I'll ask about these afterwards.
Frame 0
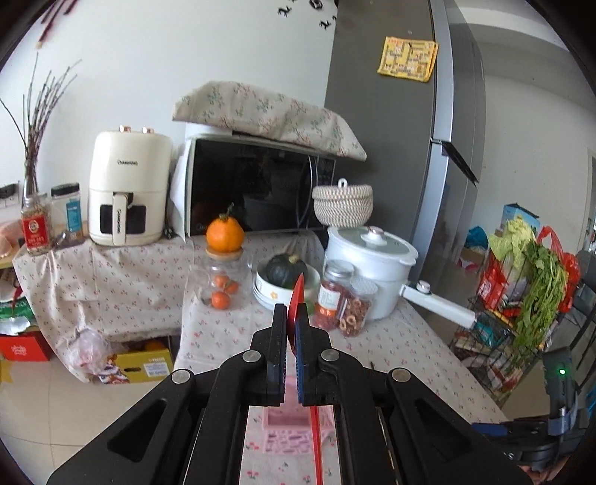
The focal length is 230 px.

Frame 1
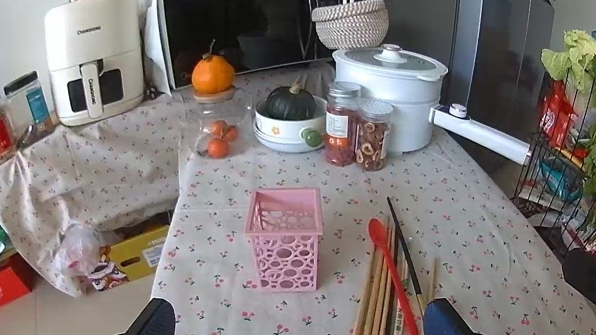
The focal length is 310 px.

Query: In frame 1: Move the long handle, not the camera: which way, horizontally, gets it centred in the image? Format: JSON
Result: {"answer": "left"}
